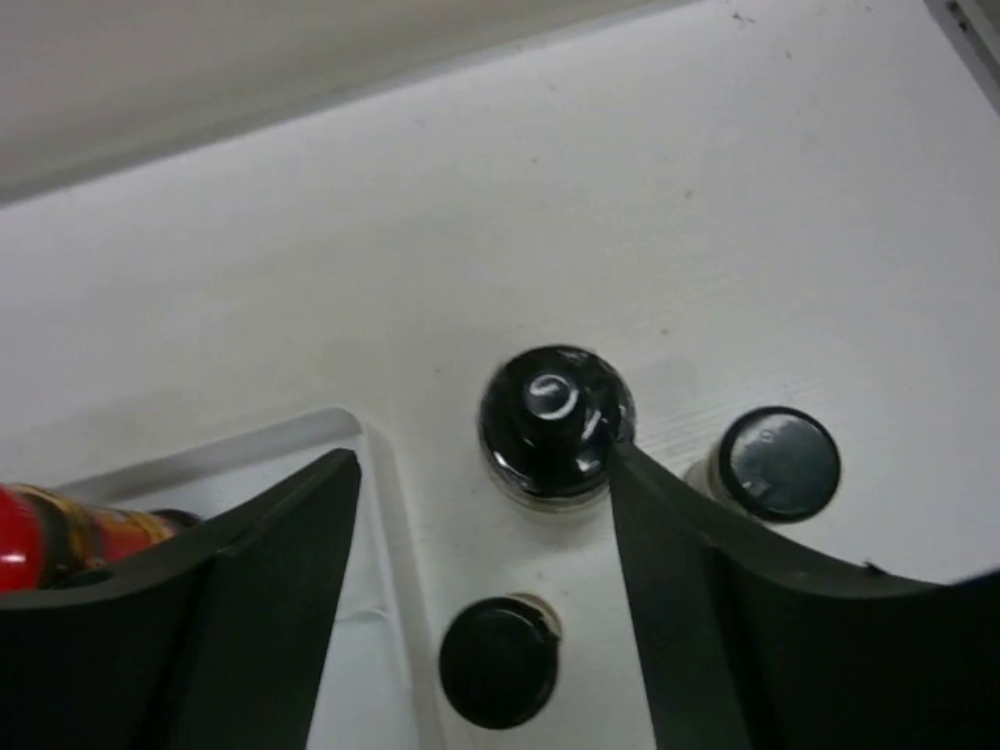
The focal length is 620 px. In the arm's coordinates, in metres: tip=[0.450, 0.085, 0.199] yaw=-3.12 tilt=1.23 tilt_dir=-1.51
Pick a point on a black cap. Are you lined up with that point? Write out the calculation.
Black cap: at (497, 660)
Where the gripper would land if lowered straight down: (539, 536)
Error right in the picture ≈ -0.007 m
Error up in the picture ≈ -0.051 m
Picture right, in the arm's axes = (cos(yaw), sin(yaw)) = (cos(-3.12), sin(-3.12)) = (-1.000, -0.022)
Picture up, in the arm's axes = (-sin(yaw), cos(yaw)) = (0.022, -1.000)
Move = error right · picture right + error up · picture up = -0.007 · (-1.000, -0.022) + (-0.051) · (0.022, -1.000) = (0.006, 0.051) m
Goal = tip + move = (0.450, 0.085) + (0.006, 0.051) = (0.456, 0.136) m
Distance to move = √(0.006² + 0.051²) = 0.051 m
Lined up (within 0.02 m)? 0.051 ≥ 0.02, so no
